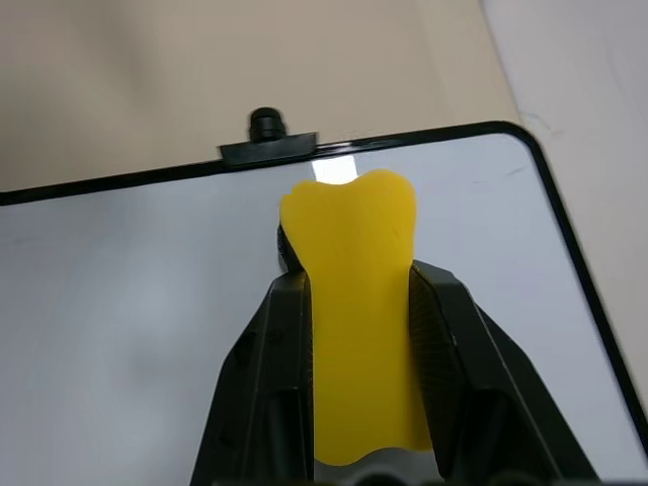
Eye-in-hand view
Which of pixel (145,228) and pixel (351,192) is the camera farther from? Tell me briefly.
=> Farther: pixel (145,228)
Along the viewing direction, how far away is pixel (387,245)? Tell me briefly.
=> Roughly 99 millimetres.
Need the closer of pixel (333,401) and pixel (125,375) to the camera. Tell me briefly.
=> Should be pixel (333,401).
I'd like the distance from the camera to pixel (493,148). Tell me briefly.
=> The camera is 141 millimetres from pixel (493,148).
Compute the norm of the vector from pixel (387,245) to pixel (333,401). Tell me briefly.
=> Looks like 39 millimetres.
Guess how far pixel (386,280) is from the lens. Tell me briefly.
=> 97 millimetres from the camera.
